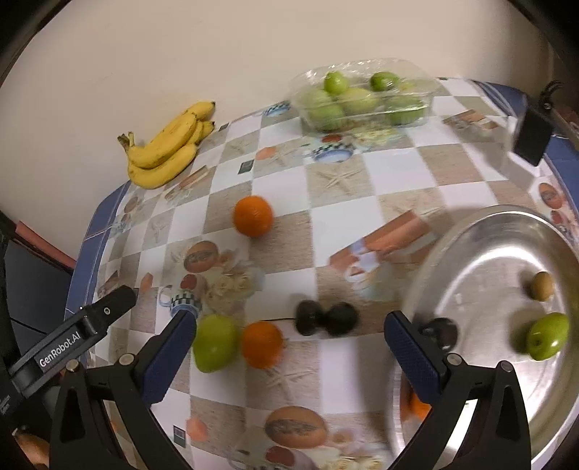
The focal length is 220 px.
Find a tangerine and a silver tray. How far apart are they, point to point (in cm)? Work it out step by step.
Tangerine: pixel (252, 213), depth ≈ 19.9 cm
Silver tray: pixel (473, 278), depth ≈ 13.2 cm
Difference in the image plane ≈ 19.1 cm
Depth difference = 19.9 − 13.2 = 6.7 cm
Straight-line distance = √(difference in the image plane² + depth difference²) = √(19.1² + 6.7²) = 20.2 cm
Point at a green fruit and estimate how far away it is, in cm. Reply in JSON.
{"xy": [216, 341], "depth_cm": 15.8}
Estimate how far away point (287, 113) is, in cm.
31.8
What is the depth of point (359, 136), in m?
0.238
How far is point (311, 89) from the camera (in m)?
0.258
